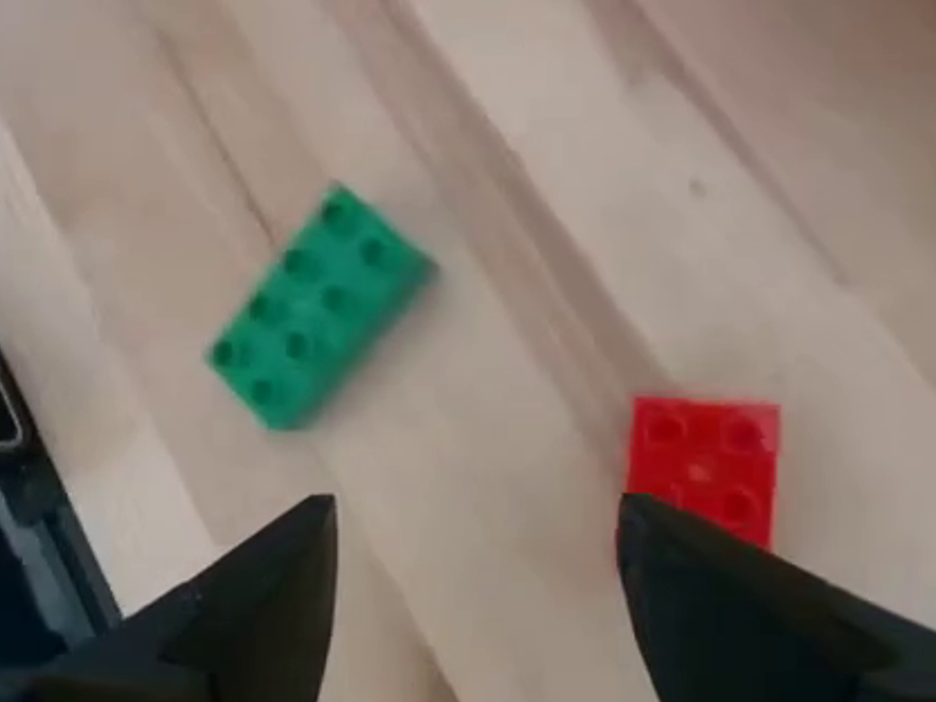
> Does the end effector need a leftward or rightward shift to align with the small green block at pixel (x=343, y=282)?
left
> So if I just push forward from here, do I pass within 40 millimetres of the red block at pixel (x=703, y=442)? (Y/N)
N.
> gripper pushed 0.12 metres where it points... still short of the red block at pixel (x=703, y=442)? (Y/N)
N.
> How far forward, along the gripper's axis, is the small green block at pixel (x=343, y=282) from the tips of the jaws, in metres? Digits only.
0.101
